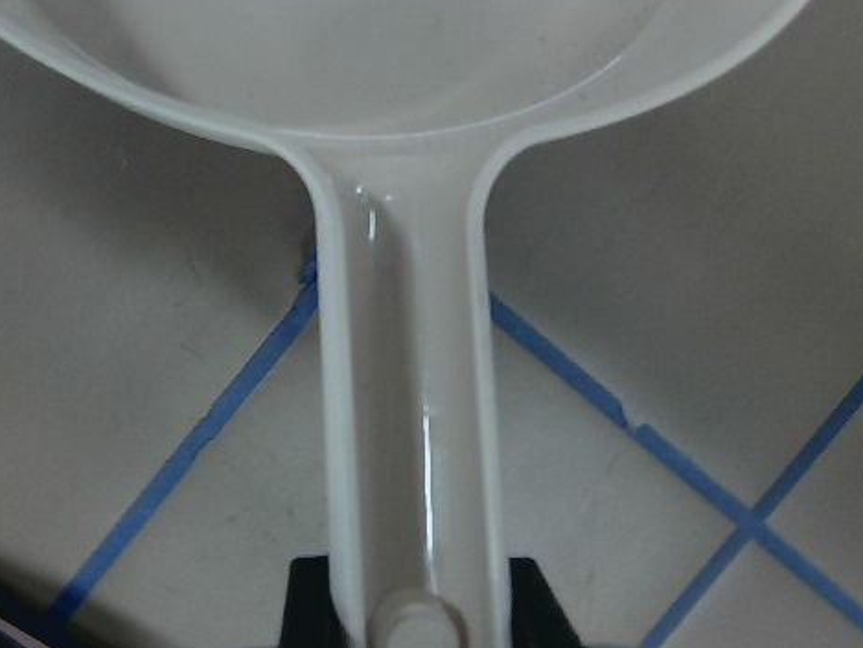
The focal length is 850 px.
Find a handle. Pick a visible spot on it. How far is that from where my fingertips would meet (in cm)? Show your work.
Where the fingertips would meet: pixel (413, 615), depth ≈ 16.0 cm
Handle: pixel (418, 558), depth ≈ 14.6 cm
Forward = object depth − fingertip depth = 14.6 − 16.0 = -1.4 cm
Right of the fingertips ≈ 0.0 cm
Down from the fingertips ≈ -1.5 cm
Distance = √(forward² + right² + down²) = √((-1.4)² + 0.0² + (-1.5)²) = 2.1 cm
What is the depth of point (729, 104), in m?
0.390
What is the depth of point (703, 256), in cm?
39.8
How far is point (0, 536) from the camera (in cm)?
36.8
